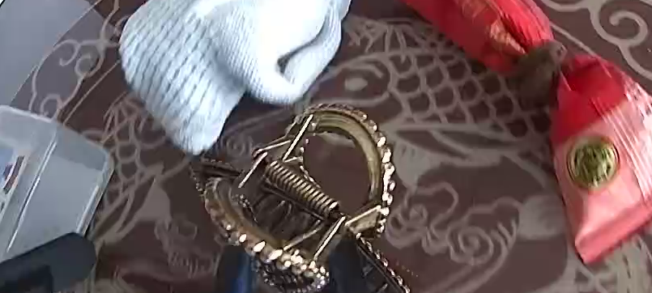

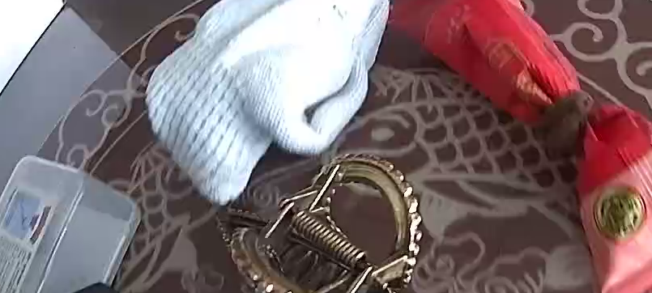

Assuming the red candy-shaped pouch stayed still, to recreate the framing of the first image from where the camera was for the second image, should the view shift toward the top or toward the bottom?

Toward the bottom.

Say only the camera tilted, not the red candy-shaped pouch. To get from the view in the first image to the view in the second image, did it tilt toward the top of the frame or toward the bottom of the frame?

Toward the top of the frame.

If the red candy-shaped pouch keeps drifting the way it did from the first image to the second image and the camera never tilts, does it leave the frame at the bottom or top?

Bottom.

